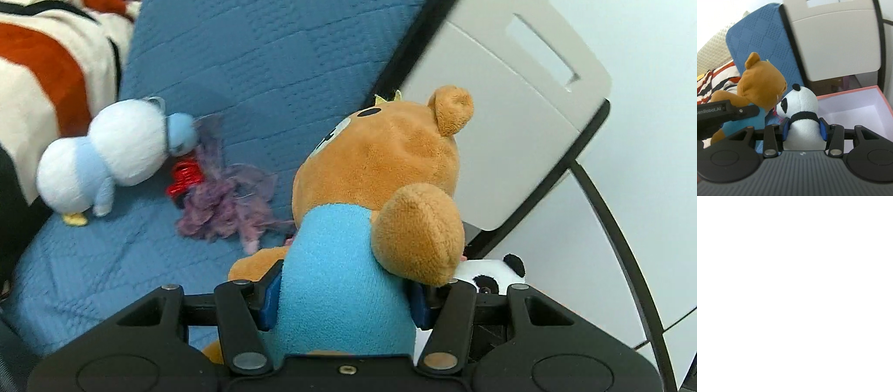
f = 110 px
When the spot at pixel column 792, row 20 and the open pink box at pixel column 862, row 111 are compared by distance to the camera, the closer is the spot at pixel column 792, row 20.
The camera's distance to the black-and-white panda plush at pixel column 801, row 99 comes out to 0.138 m.
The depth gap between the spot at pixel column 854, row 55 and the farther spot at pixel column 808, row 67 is 0.068 m.
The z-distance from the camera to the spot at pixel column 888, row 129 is 0.277 m.
